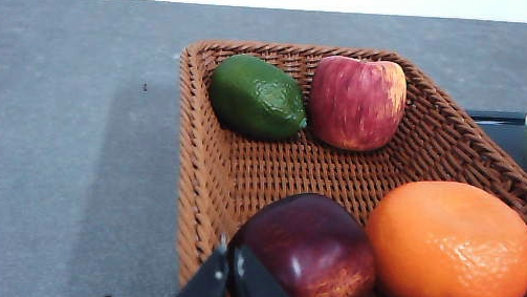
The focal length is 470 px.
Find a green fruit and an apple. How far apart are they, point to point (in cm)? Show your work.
Green fruit: pixel (256, 98), depth ≈ 35.0 cm
Apple: pixel (358, 96), depth ≈ 33.5 cm
Offset in the image plane ≈ 7.1 cm
Depth offset = 35.0 - 33.5 = 1.5 cm
Total distance = √(offset in the image plane² + depth offset²) = √(7.1² + 1.5²) = 7.3 cm
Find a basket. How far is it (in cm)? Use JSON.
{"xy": [233, 174], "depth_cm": 33.7}
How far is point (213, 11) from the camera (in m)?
0.683
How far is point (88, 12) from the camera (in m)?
0.629
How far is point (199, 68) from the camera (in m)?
0.369
